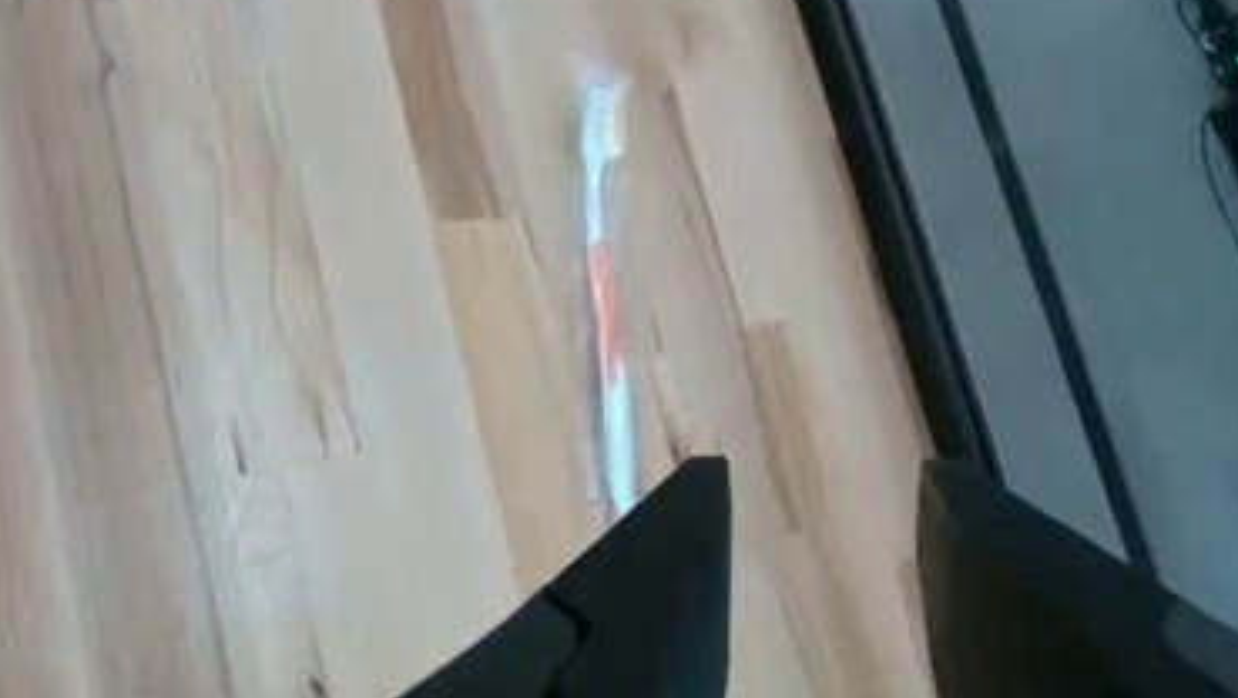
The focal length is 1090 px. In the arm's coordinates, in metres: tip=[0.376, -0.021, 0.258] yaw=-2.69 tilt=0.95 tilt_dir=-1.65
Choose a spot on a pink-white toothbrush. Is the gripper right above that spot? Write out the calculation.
Pink-white toothbrush: at (612, 310)
Spot straight below the gripper: (212, 690)
Offset right in the picture ~ 0.123 m
Offset up in the picture ~ 0.150 m
Picture right, in the arm's axes = (cos(yaw), sin(yaw)) = (cos(-2.69), sin(-2.69)) = (-0.900, -0.436)
Picture up, in the arm's axes = (-sin(yaw), cos(yaw)) = (0.436, -0.900)
Move = offset right * picture right + offset up * picture up = 0.123 * (-0.900, -0.436) + 0.150 * (0.436, -0.900) = (-0.045, -0.189) m
Target = tip + move = (0.376, -0.021) + (-0.045, -0.189) = (0.331, -0.210) m
Length of the move = sqrt((-0.045)**2 + (-0.189)**2) = 0.194 m
Lined up (within 0.02 m)? 0.194 >= 0.02, so no
